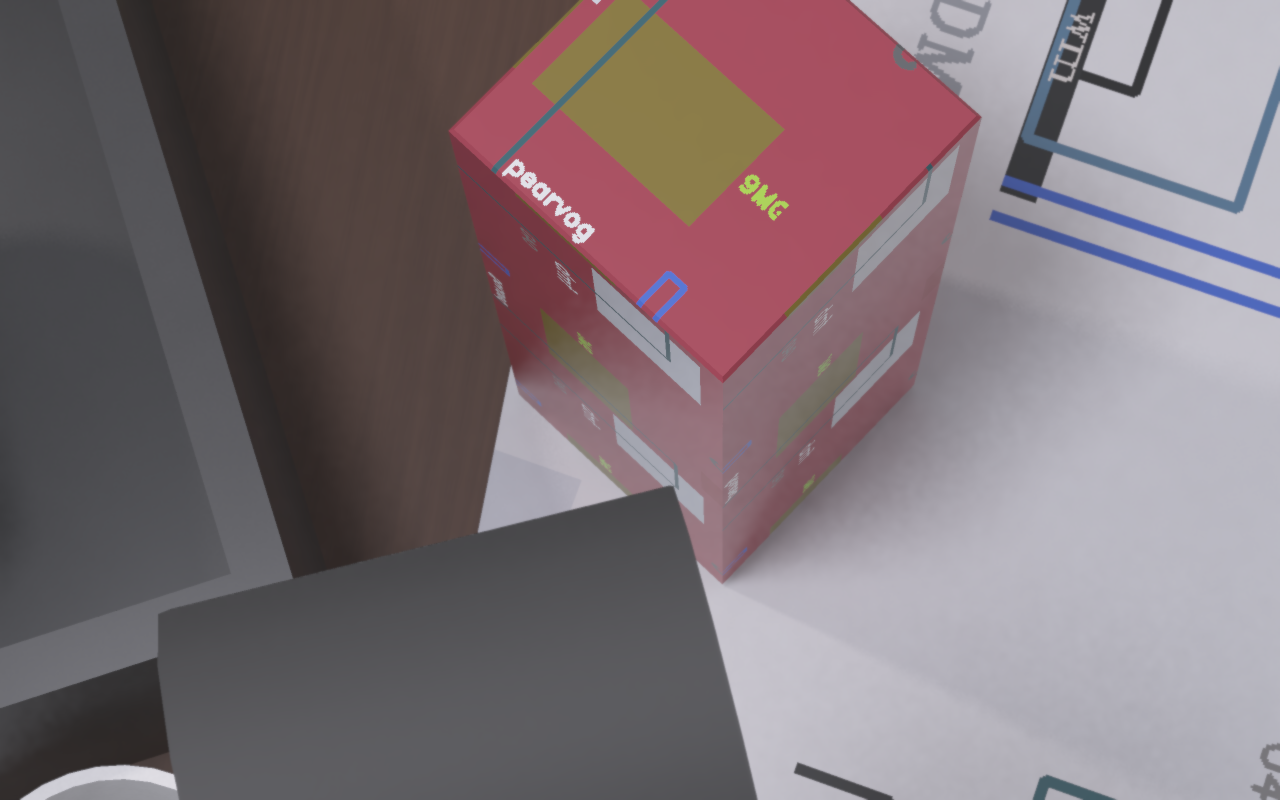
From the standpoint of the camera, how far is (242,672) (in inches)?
14.60

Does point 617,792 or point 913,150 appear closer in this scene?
point 617,792

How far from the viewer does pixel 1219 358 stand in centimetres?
81.2

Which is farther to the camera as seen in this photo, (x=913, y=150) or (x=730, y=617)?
(x=730, y=617)

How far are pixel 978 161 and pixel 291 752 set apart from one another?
488 millimetres

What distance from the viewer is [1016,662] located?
79.6 cm

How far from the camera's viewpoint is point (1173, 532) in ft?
2.633

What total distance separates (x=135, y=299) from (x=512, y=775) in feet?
1.556

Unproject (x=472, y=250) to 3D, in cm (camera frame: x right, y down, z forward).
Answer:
(-4.2, -3.8, 82.3)

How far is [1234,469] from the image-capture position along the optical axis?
80.6 centimetres

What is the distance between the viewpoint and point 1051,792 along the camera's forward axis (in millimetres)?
789

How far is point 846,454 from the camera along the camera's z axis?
0.807 meters

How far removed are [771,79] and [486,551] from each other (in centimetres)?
23.8

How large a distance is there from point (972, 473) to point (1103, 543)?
3.7 cm

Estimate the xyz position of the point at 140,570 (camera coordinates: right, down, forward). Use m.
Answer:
(-0.124, 0.042, 0.803)

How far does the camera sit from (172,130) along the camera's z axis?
760mm

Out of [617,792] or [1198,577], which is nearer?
[617,792]
